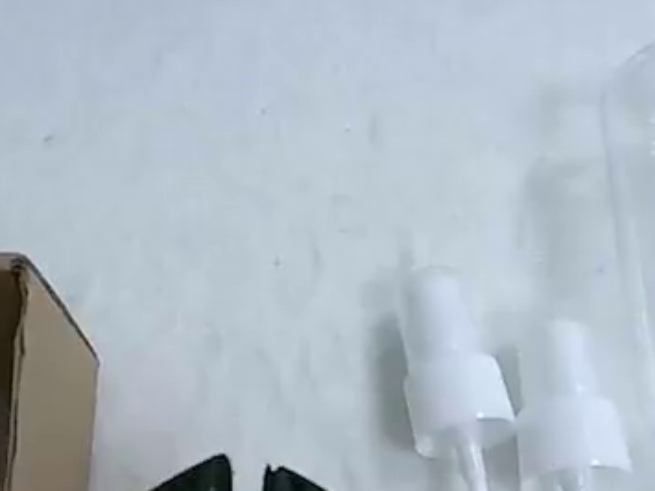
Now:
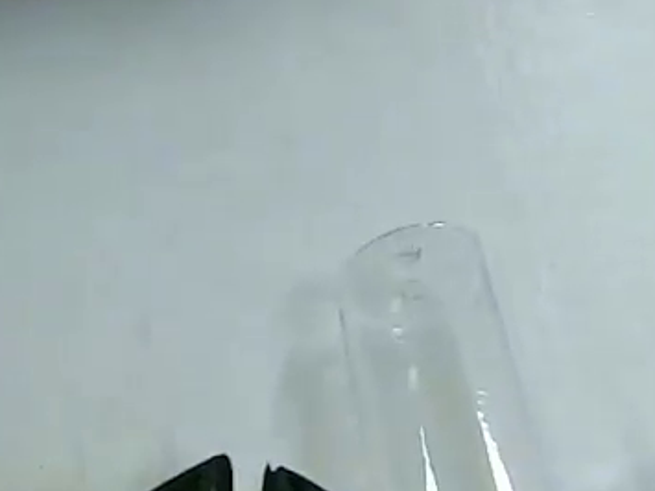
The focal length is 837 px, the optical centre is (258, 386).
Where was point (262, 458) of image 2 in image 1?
[501, 271]
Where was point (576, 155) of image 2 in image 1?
out of view
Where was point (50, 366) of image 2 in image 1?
[282, 163]
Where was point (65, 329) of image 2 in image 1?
[296, 125]
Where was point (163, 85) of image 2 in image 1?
out of view
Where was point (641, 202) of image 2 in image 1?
out of view
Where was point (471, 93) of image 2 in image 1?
out of view
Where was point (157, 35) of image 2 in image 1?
out of view
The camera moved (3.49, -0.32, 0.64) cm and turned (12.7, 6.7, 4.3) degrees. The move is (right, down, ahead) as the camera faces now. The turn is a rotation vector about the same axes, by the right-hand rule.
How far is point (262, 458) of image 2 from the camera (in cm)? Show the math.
Same point in image 1: (501, 271)
Lens distortion: small
Corrected for the turn = (501, 271) rotated by (-12.7, -6.7, -4.3) degrees = (394, 444)
Disparity in x = 394 - 262 = 132 px
Pixels from centre = 394 - 258 = 136 px
Depth = (focal length × move right - pixels from centre × move ahead) / disparity = (837 × 3.49 - 136 × 0.64) / 132 = (2921.13 - 87.04) / 132 = 2834.09 / 132 = 21.5 cm
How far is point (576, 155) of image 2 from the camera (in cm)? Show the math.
Same point in image 1: out of view, so can't triangulate
Estimated depth ≈ 26.9 cm
